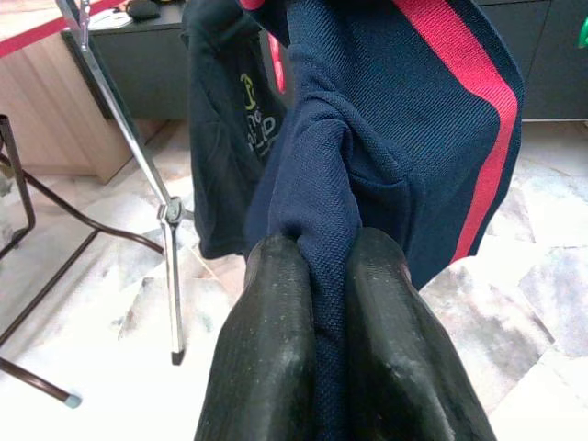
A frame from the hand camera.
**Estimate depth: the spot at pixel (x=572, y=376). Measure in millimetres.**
~727 mm.

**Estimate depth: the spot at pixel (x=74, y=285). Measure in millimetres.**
~1049 mm.

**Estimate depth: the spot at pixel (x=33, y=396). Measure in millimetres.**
~812 mm.

